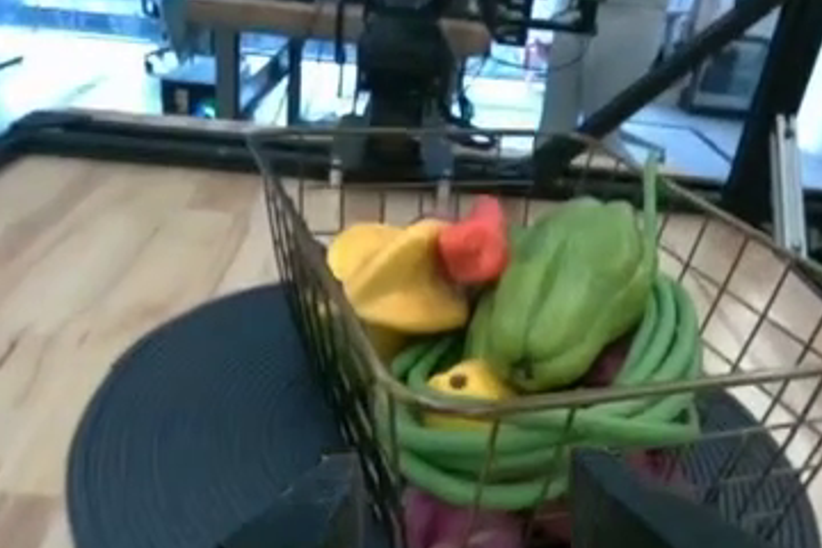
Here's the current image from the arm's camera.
> How far are the fingers' ends from the basket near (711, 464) (m)?
0.334m.
